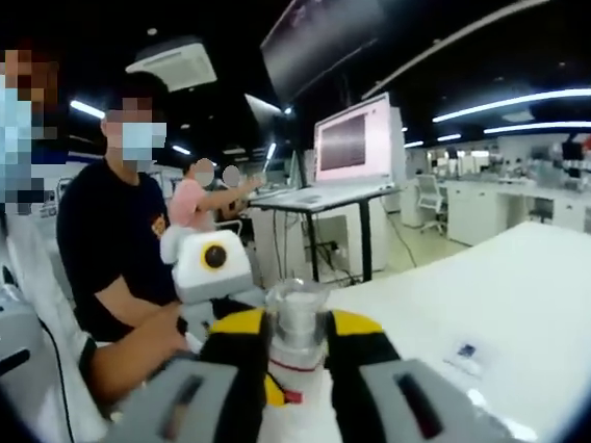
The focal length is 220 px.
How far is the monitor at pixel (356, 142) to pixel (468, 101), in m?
around 4.74 metres
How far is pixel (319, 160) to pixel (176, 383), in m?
around 0.76 metres
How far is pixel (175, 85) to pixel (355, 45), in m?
around 2.79 metres
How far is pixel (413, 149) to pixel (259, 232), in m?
around 4.52 metres
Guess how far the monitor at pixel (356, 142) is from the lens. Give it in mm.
around 582 millimetres
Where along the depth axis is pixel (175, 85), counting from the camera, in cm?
around 213 centimetres
